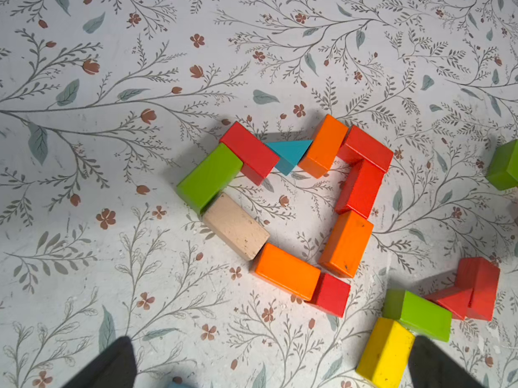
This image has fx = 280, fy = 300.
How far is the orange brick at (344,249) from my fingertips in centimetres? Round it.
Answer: Roughly 20cm.
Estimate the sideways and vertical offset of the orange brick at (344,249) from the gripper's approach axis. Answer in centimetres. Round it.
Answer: Right: 7cm / down: 9cm.
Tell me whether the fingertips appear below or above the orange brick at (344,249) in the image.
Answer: Below.
